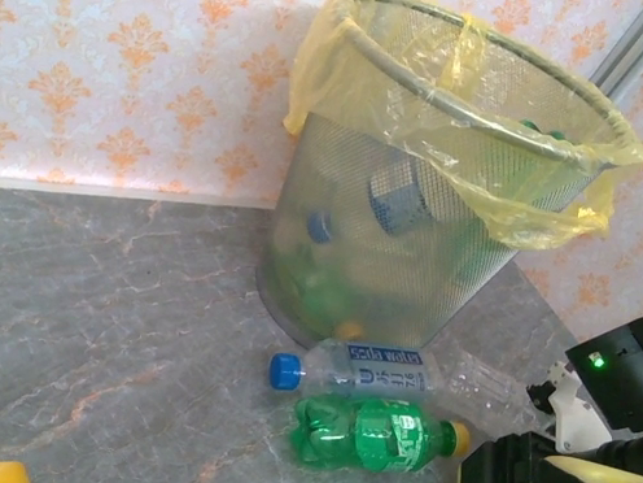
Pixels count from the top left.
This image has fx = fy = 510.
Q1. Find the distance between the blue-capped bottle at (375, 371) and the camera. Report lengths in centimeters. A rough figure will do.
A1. approximately 45 cm

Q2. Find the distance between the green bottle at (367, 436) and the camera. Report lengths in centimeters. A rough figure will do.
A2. approximately 41 cm

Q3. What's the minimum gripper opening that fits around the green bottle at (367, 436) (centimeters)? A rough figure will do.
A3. approximately 6 cm

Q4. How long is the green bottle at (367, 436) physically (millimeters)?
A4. approximately 158 mm

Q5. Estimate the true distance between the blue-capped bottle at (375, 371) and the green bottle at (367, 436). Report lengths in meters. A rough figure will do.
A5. approximately 0.07 m

